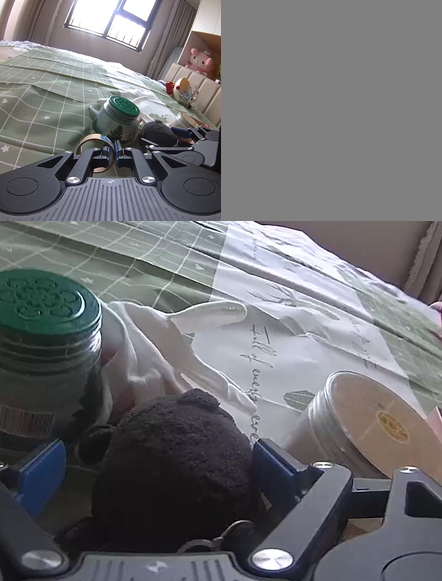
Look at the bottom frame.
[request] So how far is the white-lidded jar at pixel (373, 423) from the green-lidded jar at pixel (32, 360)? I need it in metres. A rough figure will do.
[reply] 0.15 m
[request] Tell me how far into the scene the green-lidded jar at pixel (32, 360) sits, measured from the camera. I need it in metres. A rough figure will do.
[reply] 0.16 m
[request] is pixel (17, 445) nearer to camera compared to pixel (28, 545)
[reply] no
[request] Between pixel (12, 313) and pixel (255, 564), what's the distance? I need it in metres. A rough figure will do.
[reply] 0.15 m
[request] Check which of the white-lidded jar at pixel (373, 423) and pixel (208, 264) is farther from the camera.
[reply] pixel (208, 264)
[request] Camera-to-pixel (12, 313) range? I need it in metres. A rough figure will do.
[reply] 0.15 m
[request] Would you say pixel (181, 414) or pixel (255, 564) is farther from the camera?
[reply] pixel (181, 414)
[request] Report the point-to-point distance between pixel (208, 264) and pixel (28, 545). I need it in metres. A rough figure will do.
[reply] 0.56 m
